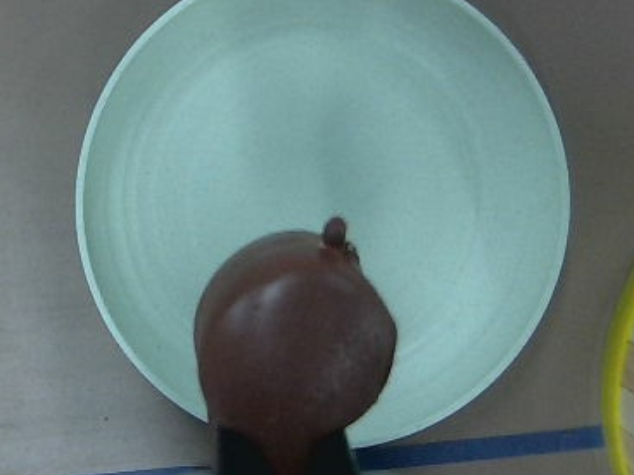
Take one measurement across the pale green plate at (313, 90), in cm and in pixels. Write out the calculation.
True size ≈ 19.8 cm
Edges: (81, 152), (566, 239)
Size in the image = √((566 − 81)² + (239 − 152)²) = 493 px
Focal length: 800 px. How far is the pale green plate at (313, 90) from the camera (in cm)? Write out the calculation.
Distance = focal length × true size / size in the image = 800 × 19.8 / 493 = 32.1 cm
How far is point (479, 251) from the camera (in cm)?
34.1
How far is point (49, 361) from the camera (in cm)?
34.7
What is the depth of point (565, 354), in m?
0.349
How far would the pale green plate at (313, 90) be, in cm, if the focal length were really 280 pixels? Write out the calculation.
Distance = focal length × true size / size in the image = 280 × 19.8 / 493 = 11.2 cm
